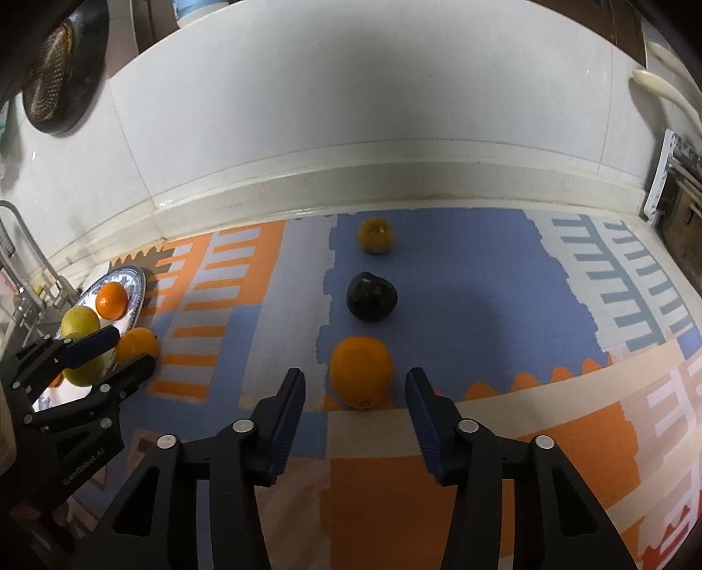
The range offset of pixel (553, 187) beyond pixel (216, 112) is 1.4 inches.
The range offset of pixel (290, 235) beyond pixel (420, 389) is 5.6 inches.
The range offset of pixel (420, 325) beyond pixel (205, 457) is 3.8 inches.
From the lens, pixel (560, 205) is about 9.1 inches away.
